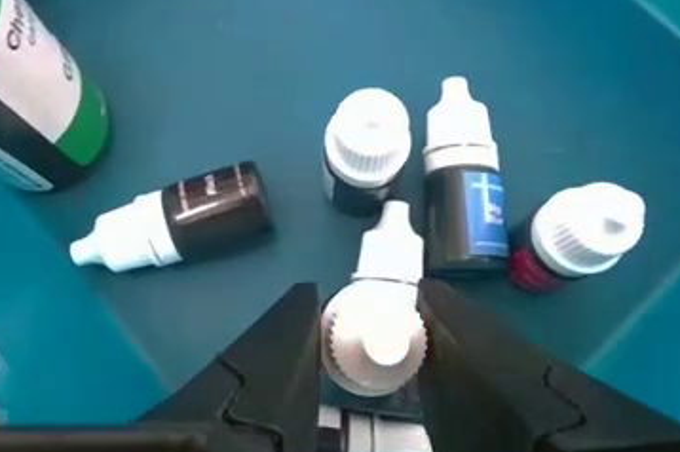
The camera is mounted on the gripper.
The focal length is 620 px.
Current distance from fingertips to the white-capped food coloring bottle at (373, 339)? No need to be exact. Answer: 2 centimetres.
